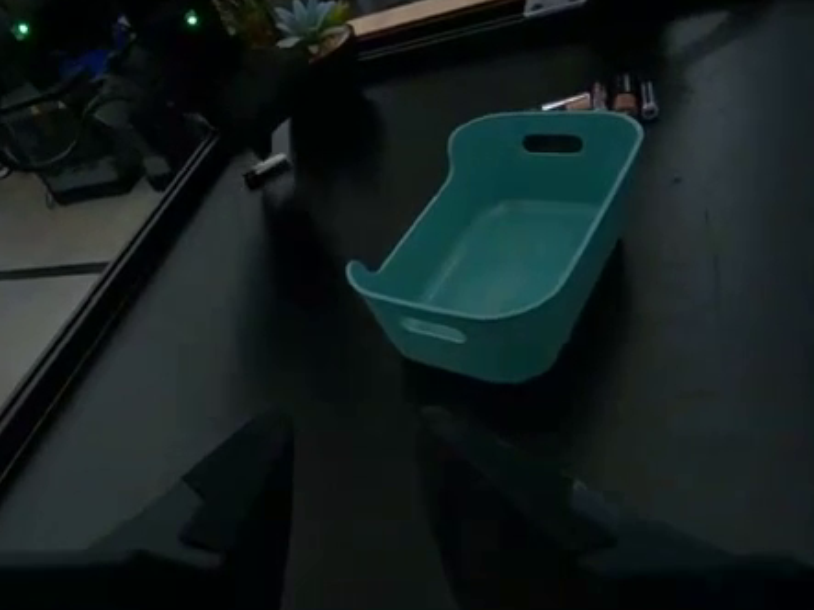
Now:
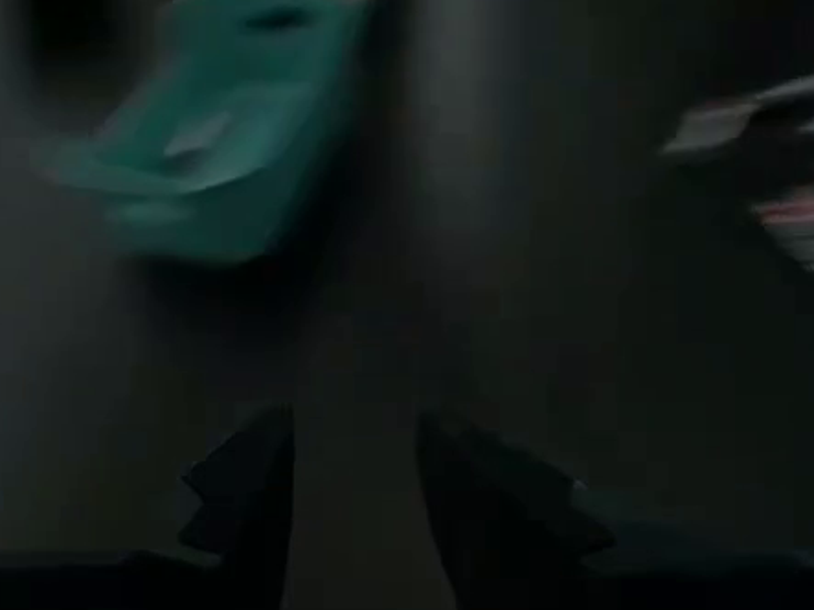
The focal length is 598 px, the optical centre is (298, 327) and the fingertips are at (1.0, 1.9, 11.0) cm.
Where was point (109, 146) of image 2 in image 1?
[395, 263]
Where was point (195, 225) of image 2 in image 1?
[483, 346]
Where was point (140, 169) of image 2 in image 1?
[418, 283]
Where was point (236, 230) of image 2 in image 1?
[522, 354]
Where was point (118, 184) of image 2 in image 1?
[402, 298]
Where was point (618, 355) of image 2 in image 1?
out of view
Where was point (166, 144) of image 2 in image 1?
[444, 259]
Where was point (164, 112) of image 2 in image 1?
[444, 229]
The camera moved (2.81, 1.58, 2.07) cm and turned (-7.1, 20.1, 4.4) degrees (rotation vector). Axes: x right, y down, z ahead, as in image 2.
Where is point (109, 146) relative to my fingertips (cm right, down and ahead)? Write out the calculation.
Same point in image 1: (395, 263)
Lens distortion: small
Corrected for the turn = (395, 263) rotated by (7.1, -20.1, -4.4) degrees = (174, 186)
Shift in x = 174 − 109 = 65 px
Pixels from centre = 174 − 298 = -124 px
Depth = (focal length × move right − pixels from centre × move ahead) / shift = (598 × 2.81 − (-124) × 2.07) / 65 = (1680.38 − (-256.68)) / 65 = 1937.06 / 65 = 29.8 cm
Right of the camera = (x − centre x) × depth / focal length = (109 − 298) × 29.8 / 598 = -9.4 cm
Down from the camera = (y − centre y) × depth / focal length = (146 − 327) × 29.8 / 598 = -9.0 cm
From the fingertips = (right, down, depth) − fingertips = (-9.4, -9.0, 29.8) − (1.0, 1.9, 11.0) = (-10.4, -10.9, 18.8) cm
Is that point where the fingertips would close? no
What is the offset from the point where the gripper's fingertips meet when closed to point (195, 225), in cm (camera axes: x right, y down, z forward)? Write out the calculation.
Same point in image 1: (483, 346)
Lens distortion: small
Corrected for the turn = (483, 346) rotated by (7.1, -20.1, -4.4) degrees = (266, 266)
Shift in x = 266 − 195 = 71 px
Pixels from centre = 266 − 298 = -32 px
Depth = (focal length × move right − pixels from centre × move ahead) / shift = (598 × 2.81 − (-32) × 2.07) / 71 = (1680.38 − (-66.24)) / 71 = 1746.62 / 71 = 24.6 cm
Right of the camera = (x − centre x) × depth / focal length = (195 − 298) × 24.6 / 598 = -4.2 cm
Down from the camera = (y − centre y) × depth / focal length = (225 − 327) × 24.6 / 598 = -4.2 cm
From the fingertips = (right, down, depth) − fingertips = (-4.2, -4.2, 24.6) − (1.0, 1.9, 11.0) = (-5.2, -6.1, 13.6) cm
Is that point where the fingertips would close? no
